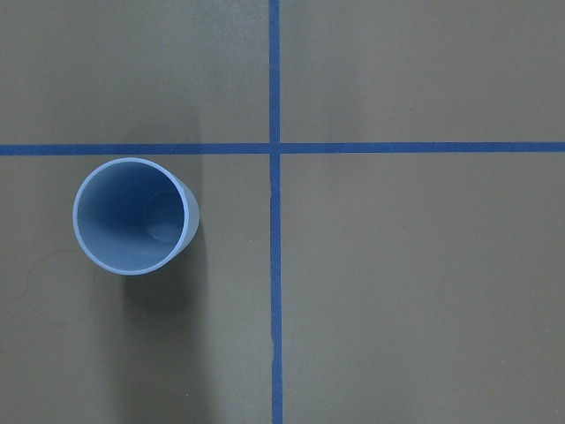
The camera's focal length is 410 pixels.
### Camera-to-surface at (337, 276) range?
[1] 144.6 centimeters
[2] 20.5 centimeters
[3] 39.3 centimeters
[4] 75.4 centimeters
[3] 39.3 centimeters

### Tell me the distance from the camera to the surface at (267, 202).
[1] 38.6 centimeters
[2] 60.3 centimeters
[1] 38.6 centimeters

### What's the z-distance of the surface at (562, 115) from the camera?
[1] 40.7 centimeters
[2] 85.0 centimeters
[3] 58.8 centimeters
[1] 40.7 centimeters

### camera to the surface at (204, 373) distance pls
[1] 18.0 centimeters
[2] 38.5 centimeters
[2] 38.5 centimeters

### The surface at (391, 194) — depth?
[1] 403.5 centimeters
[2] 186.0 centimeters
[3] 39.5 centimeters
[4] 85.8 centimeters
[3] 39.5 centimeters

